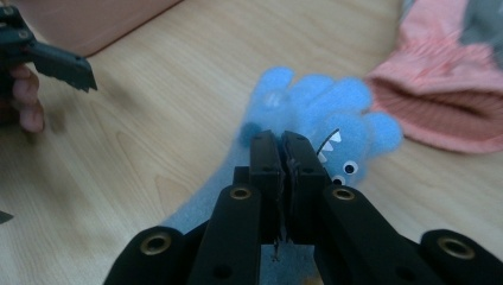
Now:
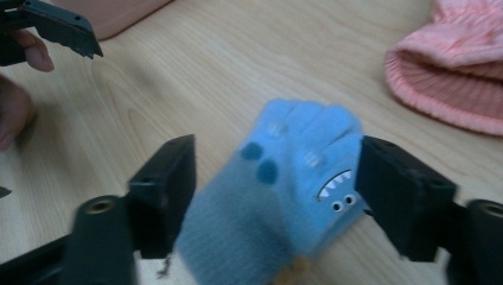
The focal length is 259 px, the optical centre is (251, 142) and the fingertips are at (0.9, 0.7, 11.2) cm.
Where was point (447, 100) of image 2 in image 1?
[416, 120]
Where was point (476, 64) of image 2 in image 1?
[437, 93]
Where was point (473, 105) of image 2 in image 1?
[437, 125]
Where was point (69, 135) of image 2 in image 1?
[54, 160]
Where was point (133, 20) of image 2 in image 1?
[113, 38]
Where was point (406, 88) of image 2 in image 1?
[381, 109]
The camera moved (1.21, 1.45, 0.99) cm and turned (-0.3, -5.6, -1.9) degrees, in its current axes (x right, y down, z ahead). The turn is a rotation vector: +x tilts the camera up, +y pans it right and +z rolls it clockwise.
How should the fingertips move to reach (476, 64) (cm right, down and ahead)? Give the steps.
Same point in image 1: (437, 93)
Lens distortion: small
Corrected for the turn = (437, 93) rotated by (0.3, 5.6, 1.9) degrees = (480, 95)
Disparity in y = 95 - 64 = 31 px
Pixels from centre = 95 - 142 = -47 px
Depth = (focal length * move down - pixels from centre * move ahead) / disparity = (259 * 1.45 - (-47) * 0.99) / 31 = (375.55 - (-46.53)) / 31 = 422.08 / 31 = 13.6 cm
Right of the camera: about 12.0 cm
Down from the camera: about -4.1 cm
Offset = (right, down, depth) - fingertips = (12.0, -4.1, 13.6) - (0.9, 0.7, 11.2) = (11.1, -4.8, 2.4) cm
Is that point where the fingertips would close? no
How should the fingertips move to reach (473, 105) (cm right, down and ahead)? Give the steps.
Same point in image 1: (437, 125)
Lens distortion: small
Corrected for the turn = (437, 125) rotated by (0.3, 5.6, 1.9) degrees = (479, 129)
Disparity in y = 129 - 105 = 24 px
Pixels from centre = 129 - 142 = -13 px
Depth = (focal length * move down - pixels from centre * move ahead) / disparity = (259 * 1.45 - (-13) * 0.99) / 24 = (375.55 - (-12.87)) / 24 = 388.42 / 24 = 16.2 cm
Right of the camera: about 14.1 cm
Down from the camera: about -2.3 cm
Offset = (right, down, depth) - fingertips = (14.1, -2.3, 16.2) - (0.9, 0.7, 11.2) = (13.2, -3.0, 5.0) cm
Is that point where the fingertips would close? no
